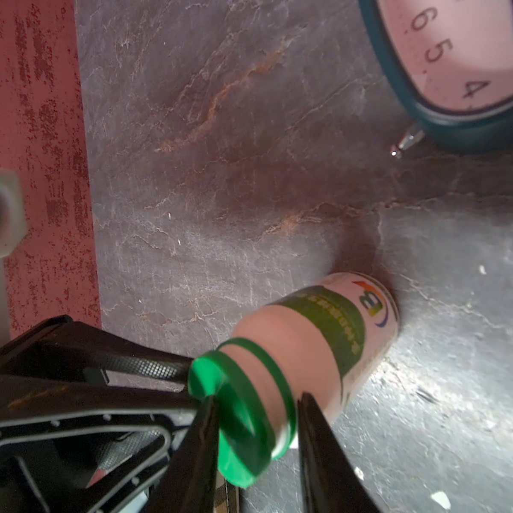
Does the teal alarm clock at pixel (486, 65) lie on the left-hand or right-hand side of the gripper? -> The answer is right.
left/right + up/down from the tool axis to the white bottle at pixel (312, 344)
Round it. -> The move is 1 inch right and 0 inches up.
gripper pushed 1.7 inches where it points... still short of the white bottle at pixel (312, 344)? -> No.
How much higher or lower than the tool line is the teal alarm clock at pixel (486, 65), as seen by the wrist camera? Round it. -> Looks like 4 inches up.
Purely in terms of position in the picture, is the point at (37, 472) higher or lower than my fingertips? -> In the picture, the point at (37, 472) appears lower than the fingertips.
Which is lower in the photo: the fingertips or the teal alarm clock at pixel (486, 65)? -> In the photo, the fingertips appear lower than the teal alarm clock at pixel (486, 65).
